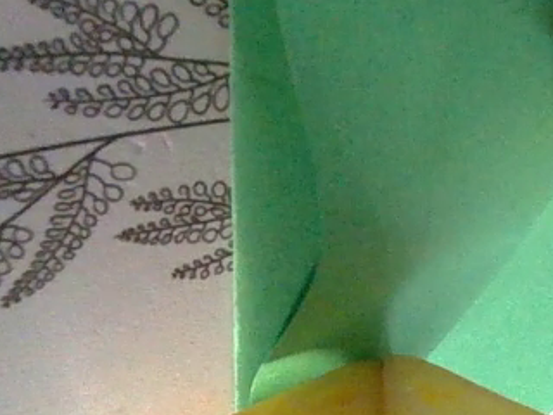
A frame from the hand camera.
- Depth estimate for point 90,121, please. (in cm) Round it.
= 6
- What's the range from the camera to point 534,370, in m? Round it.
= 0.12
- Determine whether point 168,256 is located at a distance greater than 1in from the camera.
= yes
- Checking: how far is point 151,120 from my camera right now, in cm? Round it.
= 7
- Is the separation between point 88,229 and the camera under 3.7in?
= yes
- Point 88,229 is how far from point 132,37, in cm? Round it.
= 2
